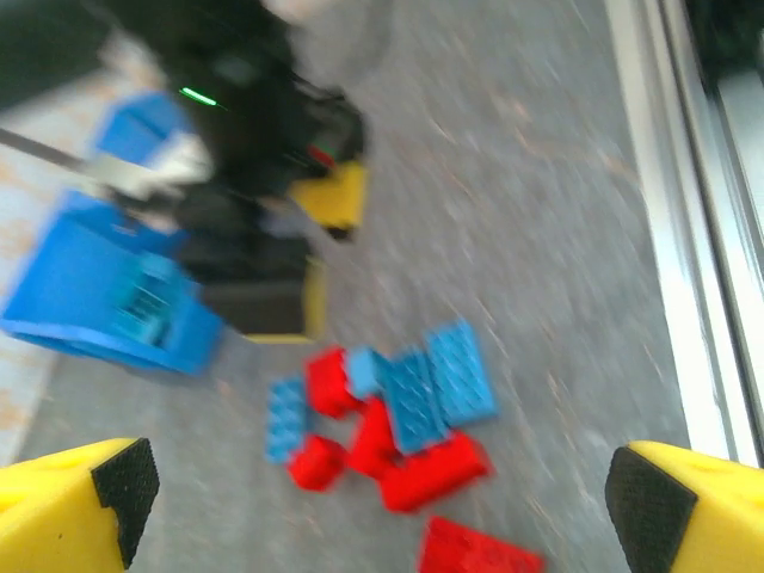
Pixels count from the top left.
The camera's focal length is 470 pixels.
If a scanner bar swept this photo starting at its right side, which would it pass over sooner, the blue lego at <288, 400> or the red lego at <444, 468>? The red lego.
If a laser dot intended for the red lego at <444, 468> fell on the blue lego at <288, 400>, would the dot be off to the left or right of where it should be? Left.
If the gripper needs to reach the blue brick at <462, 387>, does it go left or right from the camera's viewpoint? Right.
